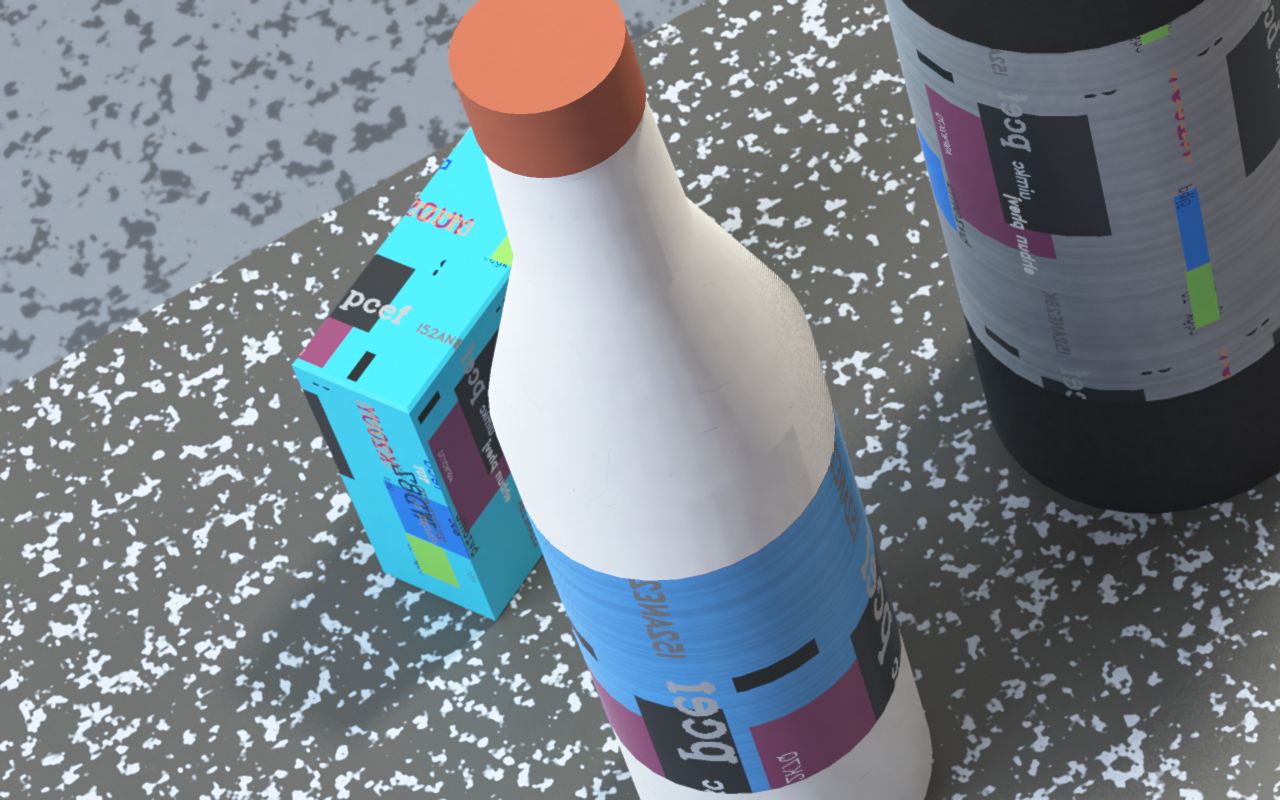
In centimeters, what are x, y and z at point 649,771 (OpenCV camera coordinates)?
(0.2, 7.3, 92.9)

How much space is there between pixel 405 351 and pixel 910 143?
0.157m

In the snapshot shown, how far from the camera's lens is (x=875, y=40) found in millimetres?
1078

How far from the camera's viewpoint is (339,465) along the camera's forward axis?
0.985m

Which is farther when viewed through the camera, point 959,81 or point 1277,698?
point 1277,698

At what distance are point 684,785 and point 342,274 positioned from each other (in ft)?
0.637

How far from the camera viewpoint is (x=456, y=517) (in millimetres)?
975

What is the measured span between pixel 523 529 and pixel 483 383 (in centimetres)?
4.7

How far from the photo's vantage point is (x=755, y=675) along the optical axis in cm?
88.8

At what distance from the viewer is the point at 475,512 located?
0.981 meters

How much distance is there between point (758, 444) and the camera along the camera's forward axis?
0.842 meters

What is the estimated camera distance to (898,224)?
104.5 cm

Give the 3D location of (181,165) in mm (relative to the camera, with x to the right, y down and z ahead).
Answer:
(-224, -115, 2326)

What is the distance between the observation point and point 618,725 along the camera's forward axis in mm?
924

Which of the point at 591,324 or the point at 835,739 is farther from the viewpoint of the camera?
the point at 835,739

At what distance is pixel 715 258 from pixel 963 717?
17.2 cm

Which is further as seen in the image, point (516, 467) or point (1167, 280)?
point (1167, 280)

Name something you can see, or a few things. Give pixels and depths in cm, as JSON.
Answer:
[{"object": "bottle", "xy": [677, 443], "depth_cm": 83.5}]
